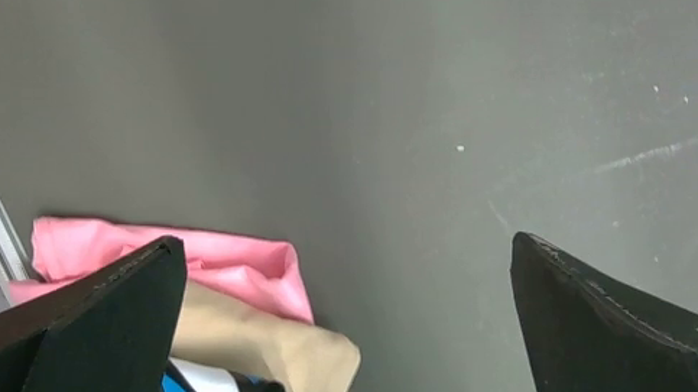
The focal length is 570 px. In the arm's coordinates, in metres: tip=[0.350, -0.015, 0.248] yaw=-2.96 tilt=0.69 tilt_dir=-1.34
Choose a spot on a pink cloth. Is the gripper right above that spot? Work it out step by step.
Pink cloth: at (252, 269)
Going straight down, the gripper lands at: (363, 142)
Gap right in the image ≈ -0.074 m
Gap up in the image ≈ -0.084 m
Image right, in the arm's axes = (cos(yaw), sin(yaw)) = (cos(-2.96), sin(-2.96)) = (-0.984, -0.181)
Image up, in the arm's axes = (-sin(yaw), cos(yaw)) = (0.181, -0.984)
Move = gap right × image right + gap up × image up = -0.074 × (-0.984, -0.181) + (-0.084) × (0.181, -0.984) = (0.058, 0.096) m
New position = tip + move = (0.350, -0.015) + (0.058, 0.096) = (0.408, 0.081) m
Length of the move = √(0.058² + 0.096²) = 0.112 m
Lined up (within 0.02 m)? 0.112 ≥ 0.02, so no
